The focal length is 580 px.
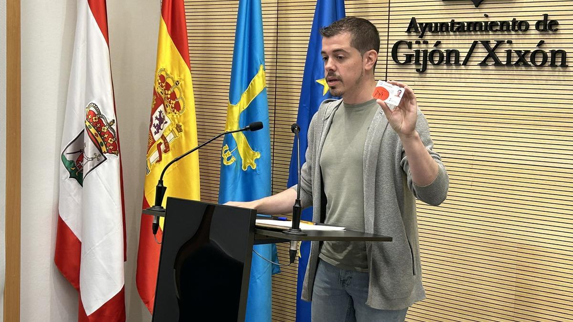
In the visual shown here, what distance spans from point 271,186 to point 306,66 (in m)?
0.71

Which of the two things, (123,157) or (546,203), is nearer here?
(546,203)

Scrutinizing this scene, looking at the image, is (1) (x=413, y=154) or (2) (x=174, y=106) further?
(2) (x=174, y=106)

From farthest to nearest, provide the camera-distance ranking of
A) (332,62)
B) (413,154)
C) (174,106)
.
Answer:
(174,106) → (332,62) → (413,154)

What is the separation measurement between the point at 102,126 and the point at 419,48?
167 centimetres

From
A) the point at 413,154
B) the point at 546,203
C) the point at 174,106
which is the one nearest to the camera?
the point at 413,154

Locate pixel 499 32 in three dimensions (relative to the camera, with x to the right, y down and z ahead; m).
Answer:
(1.00, -0.60, 2.72)

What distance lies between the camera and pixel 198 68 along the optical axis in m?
3.66

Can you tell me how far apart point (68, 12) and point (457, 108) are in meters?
2.06

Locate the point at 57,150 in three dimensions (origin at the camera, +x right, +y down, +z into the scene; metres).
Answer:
(-1.20, -0.06, 3.04)

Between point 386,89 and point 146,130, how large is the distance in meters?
2.29

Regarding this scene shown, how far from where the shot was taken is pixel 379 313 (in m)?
1.92

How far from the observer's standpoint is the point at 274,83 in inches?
134

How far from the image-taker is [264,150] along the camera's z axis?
3.19 m

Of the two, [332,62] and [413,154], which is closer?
[413,154]

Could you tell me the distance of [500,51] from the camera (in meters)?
2.72

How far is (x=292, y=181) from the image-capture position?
3.11 meters

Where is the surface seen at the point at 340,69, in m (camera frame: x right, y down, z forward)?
(0.19, -0.32, 2.07)

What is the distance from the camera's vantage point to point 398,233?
193 cm

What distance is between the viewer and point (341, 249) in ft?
6.57

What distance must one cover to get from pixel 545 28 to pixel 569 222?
2.86 ft

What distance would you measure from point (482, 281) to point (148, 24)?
2.44m

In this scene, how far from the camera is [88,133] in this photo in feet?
9.73
